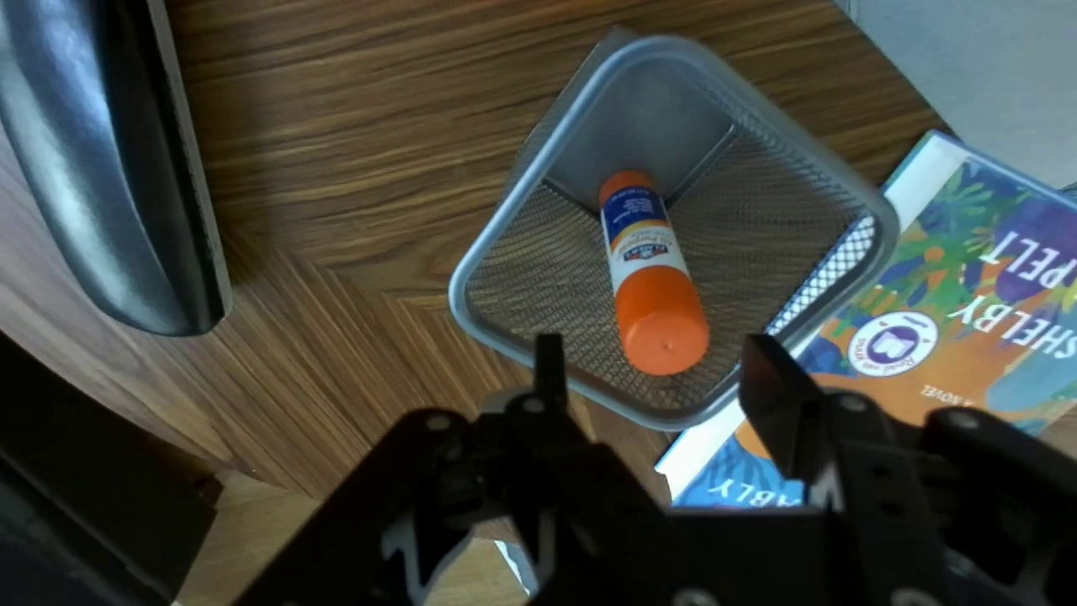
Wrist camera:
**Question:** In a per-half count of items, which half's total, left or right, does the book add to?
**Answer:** right

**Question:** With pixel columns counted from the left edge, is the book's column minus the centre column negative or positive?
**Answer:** positive

